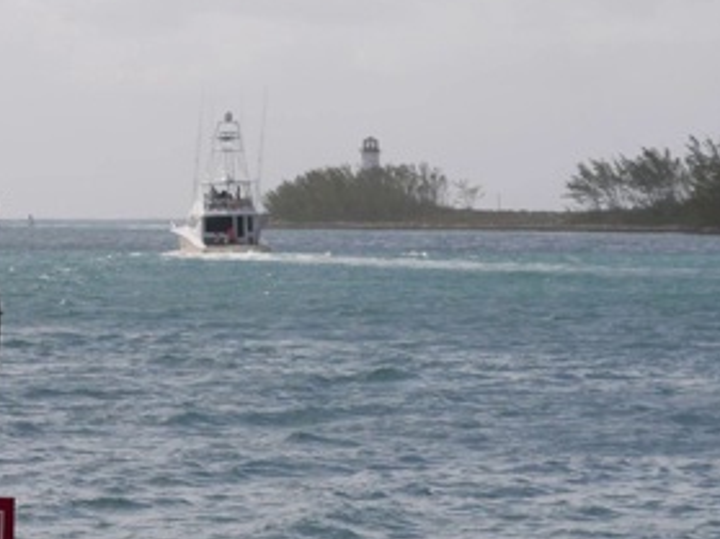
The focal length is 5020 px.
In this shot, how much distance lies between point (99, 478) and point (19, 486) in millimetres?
2377

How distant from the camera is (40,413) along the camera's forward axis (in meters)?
74.5

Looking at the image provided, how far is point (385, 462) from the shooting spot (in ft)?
202

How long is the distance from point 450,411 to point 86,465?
20.4 meters

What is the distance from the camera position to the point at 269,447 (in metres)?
65.0

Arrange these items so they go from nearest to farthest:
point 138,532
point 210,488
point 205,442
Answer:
point 138,532, point 210,488, point 205,442

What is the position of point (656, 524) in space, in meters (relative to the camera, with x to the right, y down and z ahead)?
(2.91, 2.50, 49.19)

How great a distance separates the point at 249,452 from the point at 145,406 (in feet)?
49.8

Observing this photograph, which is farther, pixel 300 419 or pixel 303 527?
pixel 300 419

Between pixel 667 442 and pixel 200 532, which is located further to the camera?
pixel 667 442

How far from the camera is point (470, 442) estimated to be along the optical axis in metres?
68.2

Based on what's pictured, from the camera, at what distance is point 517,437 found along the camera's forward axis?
70176 millimetres

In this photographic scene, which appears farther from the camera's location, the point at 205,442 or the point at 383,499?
the point at 205,442

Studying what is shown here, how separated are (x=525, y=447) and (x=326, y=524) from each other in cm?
2027

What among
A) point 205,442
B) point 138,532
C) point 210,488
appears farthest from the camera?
point 205,442

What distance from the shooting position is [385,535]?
4585 centimetres

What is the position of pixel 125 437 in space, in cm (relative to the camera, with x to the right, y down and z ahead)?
(-314, 225, 6712)

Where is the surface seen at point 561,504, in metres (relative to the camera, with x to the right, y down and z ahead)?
(2.13, 2.48, 53.08)

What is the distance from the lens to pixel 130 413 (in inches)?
2959

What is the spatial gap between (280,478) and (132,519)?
9393mm

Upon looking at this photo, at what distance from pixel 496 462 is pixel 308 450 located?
11.4 feet

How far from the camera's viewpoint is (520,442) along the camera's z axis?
68.5 metres

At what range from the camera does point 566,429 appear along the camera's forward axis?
239 feet
